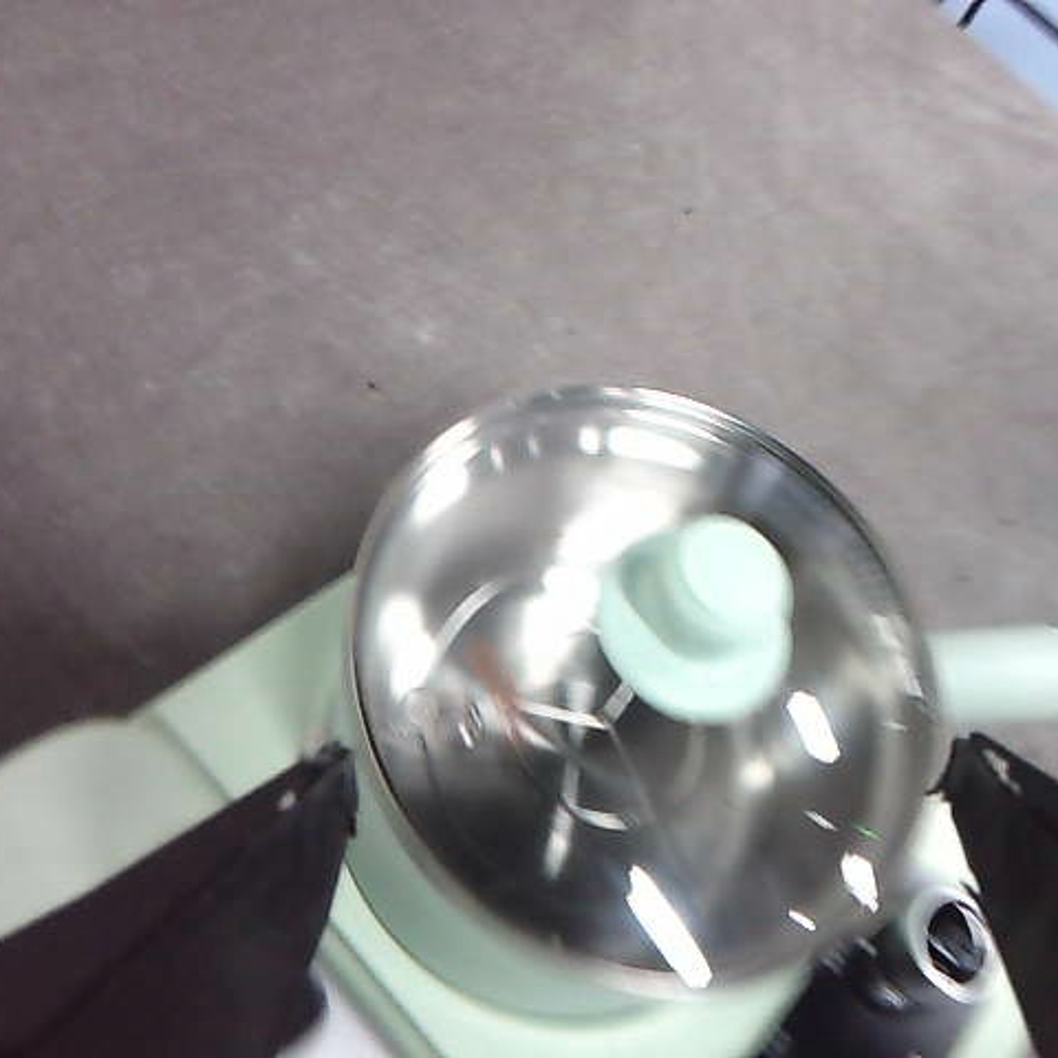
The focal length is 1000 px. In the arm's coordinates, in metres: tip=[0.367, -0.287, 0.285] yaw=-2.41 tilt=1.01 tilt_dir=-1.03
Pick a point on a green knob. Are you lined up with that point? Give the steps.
Green knob: at (695, 616)
Where the gripper would land if it went straight down: (510, 977)
Gap right in the picture: about 0.028 m
Gap up in the picture: about 0.067 m
Picture right, in the arm's axes = (cos(yaw), sin(yaw)) = (cos(-2.41), sin(-2.41)) = (-0.744, -0.668)
Picture up, in the arm's axes = (-sin(yaw), cos(yaw)) = (0.668, -0.744)
Move = gap right * picture right + gap up * picture up = 0.028 * (-0.744, -0.668) + 0.067 * (0.668, -0.744) = (0.024, -0.069) m
New position = tip + move = (0.367, -0.287) + (0.024, -0.069) = (0.391, -0.356) m
Length of the move = sqrt(0.024^2 + (-0.069)^2) = 0.073 m
Lined up (within 0.02 m)? 0.073 >= 0.02, so no
